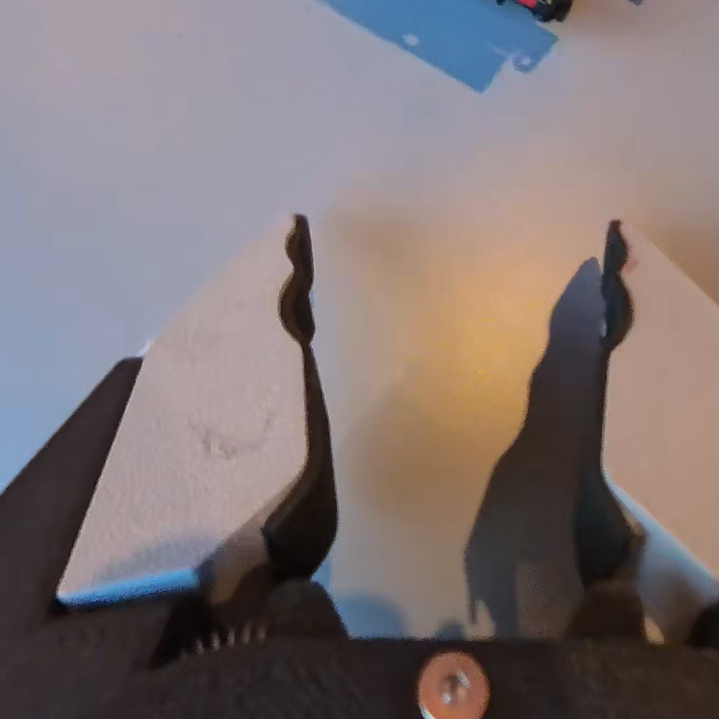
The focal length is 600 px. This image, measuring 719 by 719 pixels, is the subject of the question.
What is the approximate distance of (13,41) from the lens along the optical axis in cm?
18.3

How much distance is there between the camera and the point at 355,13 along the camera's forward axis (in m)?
0.175

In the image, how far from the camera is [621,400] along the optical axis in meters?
0.079

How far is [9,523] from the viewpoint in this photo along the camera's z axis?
7.8cm

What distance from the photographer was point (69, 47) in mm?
181

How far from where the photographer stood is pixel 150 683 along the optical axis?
59 mm

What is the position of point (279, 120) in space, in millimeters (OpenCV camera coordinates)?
(-22, -71, 171)

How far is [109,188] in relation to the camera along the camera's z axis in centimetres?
17.2

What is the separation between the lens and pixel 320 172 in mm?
167

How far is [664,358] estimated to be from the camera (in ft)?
0.277
